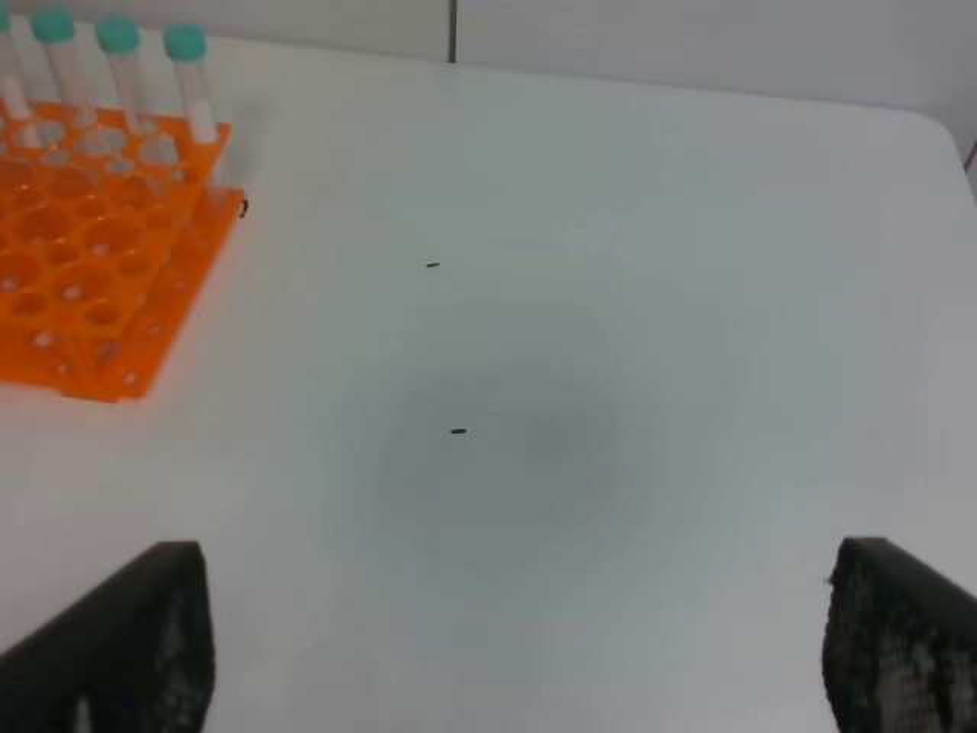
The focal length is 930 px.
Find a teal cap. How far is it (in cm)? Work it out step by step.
Location: (185, 41)
Edges: (164, 41), (205, 41)
Size in pixels = 205 - 164 = 41 px
Actual size ≈ 2.0 cm
Depth = focal length · actual size / size in pixels = 930 · 2.0 / 41 = 45.4 cm
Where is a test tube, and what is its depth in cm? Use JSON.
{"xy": [116, 34], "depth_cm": 48.1}
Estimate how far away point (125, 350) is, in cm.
48.1
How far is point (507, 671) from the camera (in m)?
0.39
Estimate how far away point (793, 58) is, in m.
0.67
